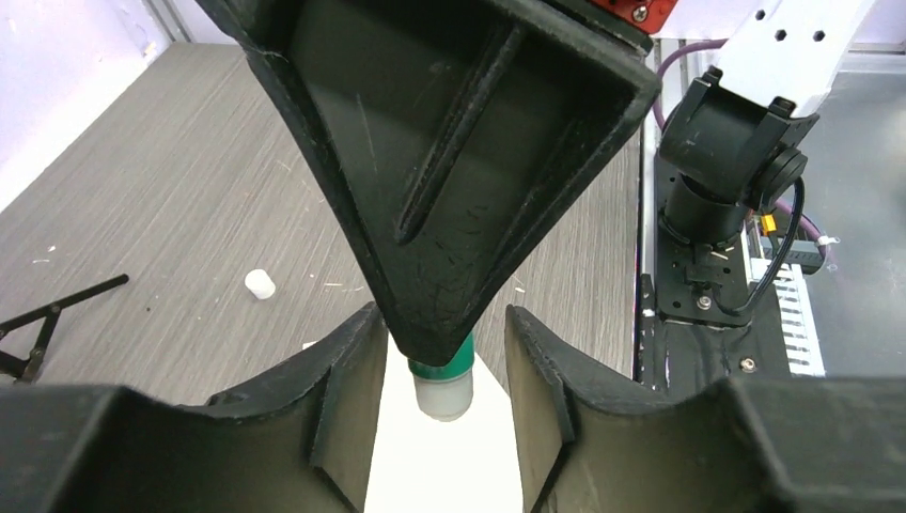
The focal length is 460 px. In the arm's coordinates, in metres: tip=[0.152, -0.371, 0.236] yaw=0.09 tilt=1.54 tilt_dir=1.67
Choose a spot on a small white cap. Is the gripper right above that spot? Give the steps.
Small white cap: at (444, 395)
Where the gripper would land: (445, 314)
Gap right in the image ≈ 0.001 m
Gap up in the image ≈ -0.030 m
Image right, in the arm's axes = (cos(yaw), sin(yaw)) = (cos(0.09), sin(0.09)) = (0.996, 0.090)
Image up, in the arm's axes = (-sin(yaw), cos(yaw)) = (-0.090, 0.996)
Move = gap right × image right + gap up × image up = 0.001 × (0.996, 0.090) + (-0.030) × (-0.090, 0.996) = (0.004, -0.030) m
Target = tip + move = (0.152, -0.371) + (0.004, -0.030) = (0.156, -0.401) m
Distance to move = √(0.004² + (-0.030)²) = 0.030 m
Lined up (within 0.02 m)? 0.030 ≥ 0.02, so no
